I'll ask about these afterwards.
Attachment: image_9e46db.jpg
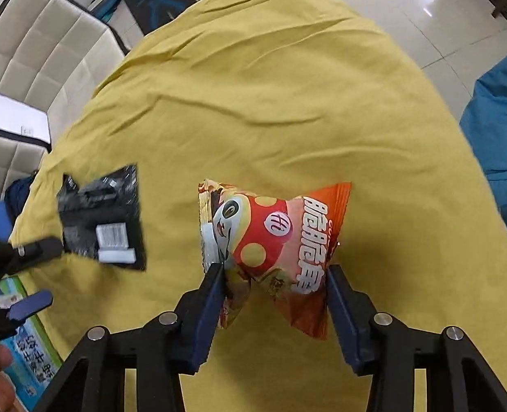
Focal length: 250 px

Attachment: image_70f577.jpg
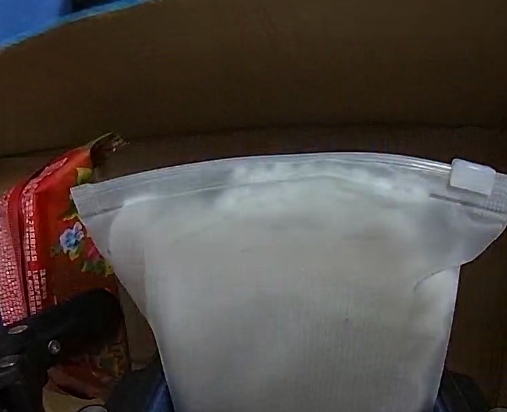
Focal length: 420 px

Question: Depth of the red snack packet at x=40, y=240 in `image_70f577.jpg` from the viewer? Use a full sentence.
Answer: As far as I can tell, the red snack packet at x=40, y=240 in `image_70f577.jpg` is 129 mm from the camera.

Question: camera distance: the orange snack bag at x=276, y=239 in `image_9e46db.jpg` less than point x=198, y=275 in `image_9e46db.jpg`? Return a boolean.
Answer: true

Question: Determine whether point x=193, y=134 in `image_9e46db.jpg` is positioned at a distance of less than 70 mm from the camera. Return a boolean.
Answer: false

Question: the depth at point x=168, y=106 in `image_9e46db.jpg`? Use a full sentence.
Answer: Measured from the camera, point x=168, y=106 in `image_9e46db.jpg` is 169 mm away.

